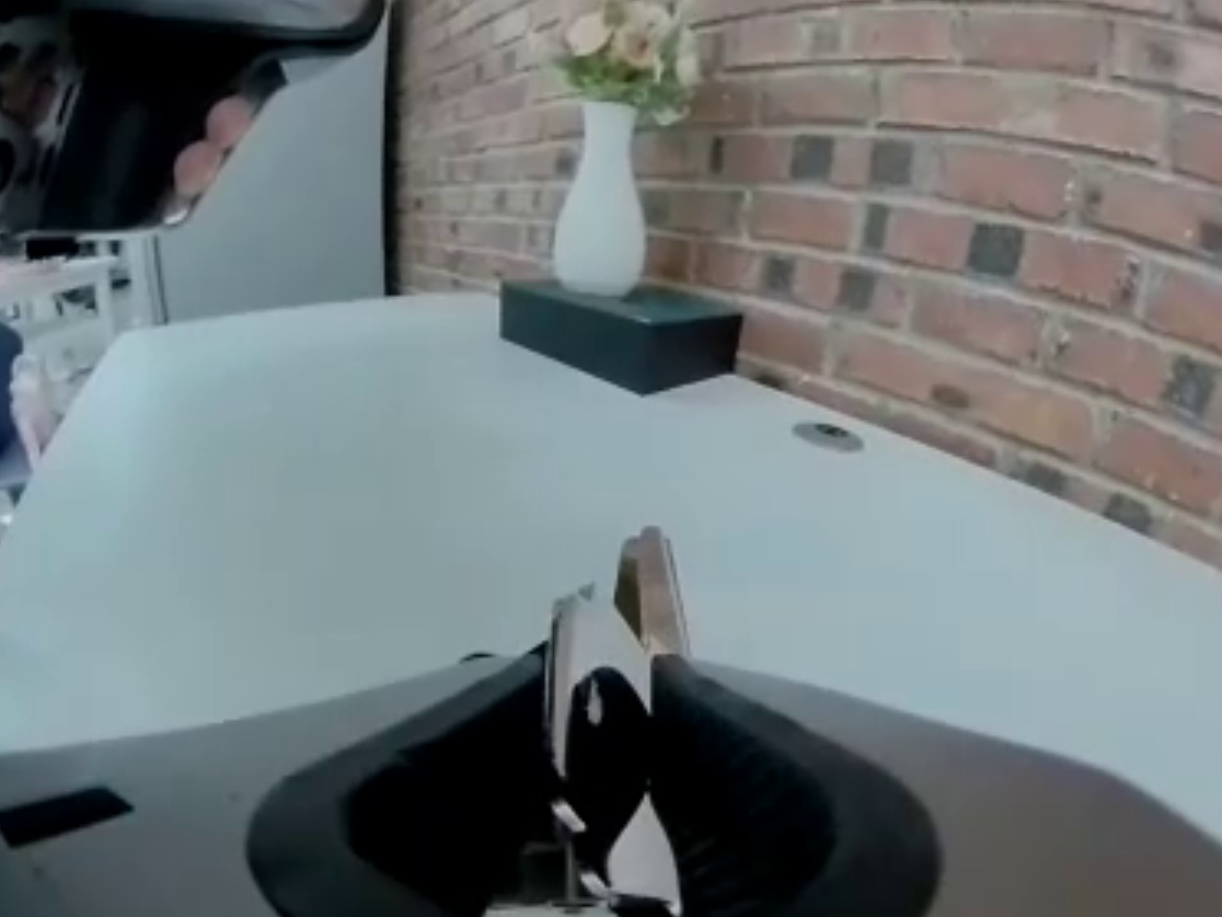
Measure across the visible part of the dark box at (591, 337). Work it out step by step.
True span: about 28.3 cm
Opposite edges: (502, 333), (738, 346)
Span in pixels = sqrt((738 - 502)^2 + (346 - 333)^2) = 236 px
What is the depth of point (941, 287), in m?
0.381
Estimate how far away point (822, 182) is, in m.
0.439
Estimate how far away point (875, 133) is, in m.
0.389
